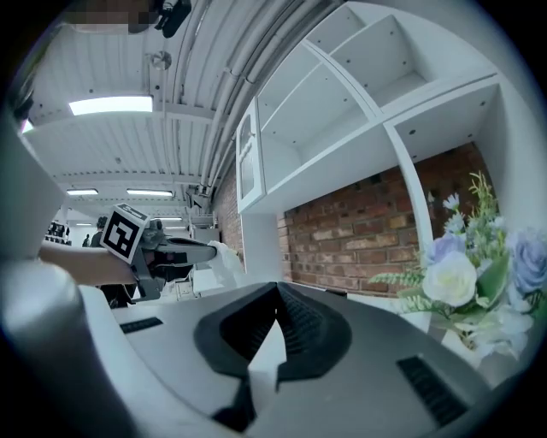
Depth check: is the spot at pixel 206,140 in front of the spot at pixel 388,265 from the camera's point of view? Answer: nope
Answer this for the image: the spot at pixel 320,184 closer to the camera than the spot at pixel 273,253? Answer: yep
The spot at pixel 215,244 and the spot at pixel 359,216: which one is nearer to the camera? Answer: spot at pixel 215,244
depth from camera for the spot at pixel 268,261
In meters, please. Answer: 0.723
